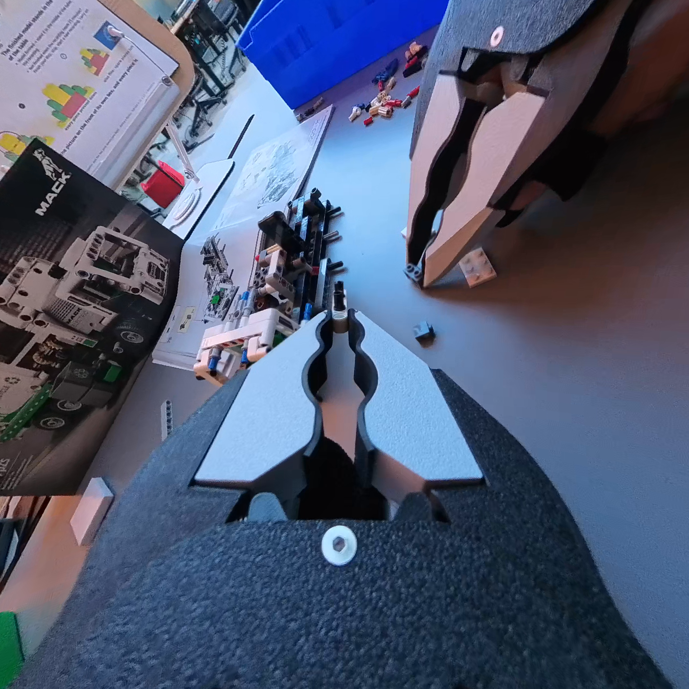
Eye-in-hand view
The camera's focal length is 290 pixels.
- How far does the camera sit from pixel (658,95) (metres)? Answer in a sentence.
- From the lens, pixel (658,95) is about 0.123m away.
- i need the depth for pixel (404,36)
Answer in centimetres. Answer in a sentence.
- The distance from the camera to pixel (404,36) is 34.5cm.
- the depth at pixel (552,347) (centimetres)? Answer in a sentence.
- Along the camera's viewing axis, pixel (552,347) is 14.5cm out.
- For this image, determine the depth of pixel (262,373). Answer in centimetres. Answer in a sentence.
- Seen from the camera, pixel (262,373) lies at a depth of 9.4cm.
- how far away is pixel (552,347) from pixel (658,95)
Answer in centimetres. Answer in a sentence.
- From pixel (658,95) to pixel (552,347) it is 11.4cm.
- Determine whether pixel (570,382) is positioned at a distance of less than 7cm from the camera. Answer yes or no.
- no
